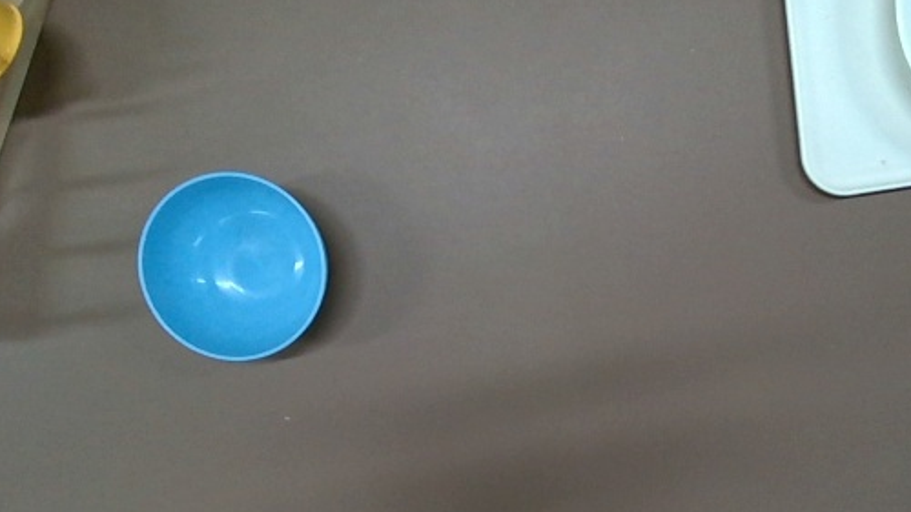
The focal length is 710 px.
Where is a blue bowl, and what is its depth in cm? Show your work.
Position in the image: (230, 263)
Opposite edges: (139, 266), (327, 266)
Apparent size = 327 − 139 = 188 px
Actual size ≈ 13.2 cm
Distance from the camera = focal length × actual size ÷ apparent size = 710 × 13.2 ÷ 188 = 49.9 cm
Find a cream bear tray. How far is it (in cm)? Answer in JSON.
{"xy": [875, 135], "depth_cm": 54.1}
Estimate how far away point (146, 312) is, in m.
0.559
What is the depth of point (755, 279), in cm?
55.5
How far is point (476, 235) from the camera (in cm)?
55.1
